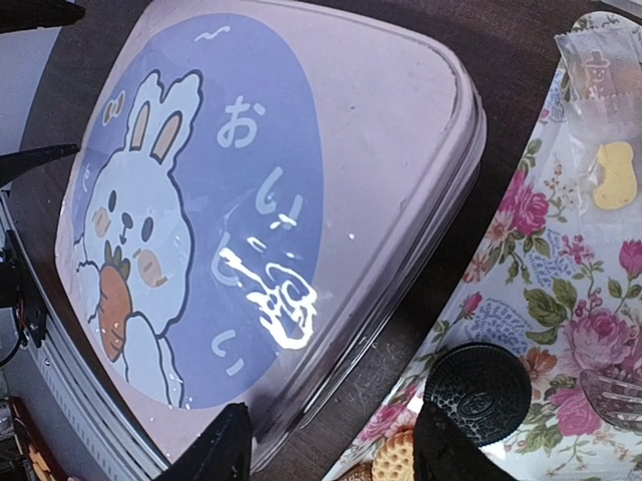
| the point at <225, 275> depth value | 9.5 cm |
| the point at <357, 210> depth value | 7.9 cm |
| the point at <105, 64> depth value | 25.2 cm |
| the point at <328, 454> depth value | 15.9 cm |
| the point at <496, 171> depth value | 12.8 cm |
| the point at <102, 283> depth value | 13.0 cm |
